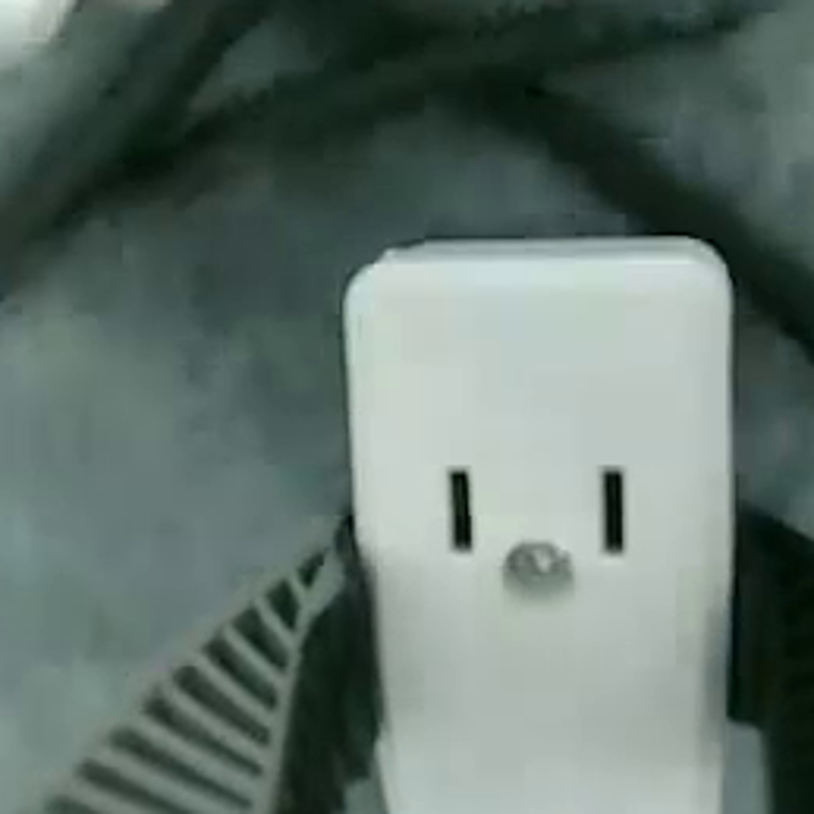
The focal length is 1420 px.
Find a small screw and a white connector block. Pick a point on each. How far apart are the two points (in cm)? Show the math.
Small screw: at (535, 567), depth ~ 11.1 cm
White connector block: at (545, 488), depth ~ 11.0 cm
Gap in the image plane ~ 0.6 cm
Depth gap = 11.1 - 11.0 = 0.1 cm
Total distance = sqrt(gap in the image plane**2 + depth gap**2) = sqrt(0.6**2 + 0.1**2) = 0.6 cm
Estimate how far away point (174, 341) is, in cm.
12.4
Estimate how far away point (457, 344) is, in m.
0.11
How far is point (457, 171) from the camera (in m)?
0.12
